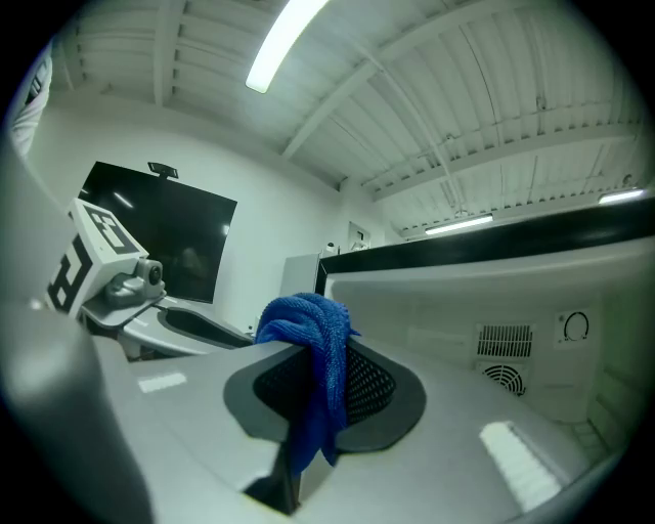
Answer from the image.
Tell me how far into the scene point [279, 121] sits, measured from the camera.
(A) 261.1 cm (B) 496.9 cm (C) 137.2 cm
(C)
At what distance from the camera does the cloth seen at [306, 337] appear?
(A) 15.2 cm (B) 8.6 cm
(B)
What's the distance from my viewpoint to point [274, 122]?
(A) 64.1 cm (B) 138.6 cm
(B)
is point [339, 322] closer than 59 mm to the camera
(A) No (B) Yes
(A)
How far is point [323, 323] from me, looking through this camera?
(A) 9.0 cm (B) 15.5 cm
(A)
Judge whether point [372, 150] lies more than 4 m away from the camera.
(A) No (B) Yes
(A)
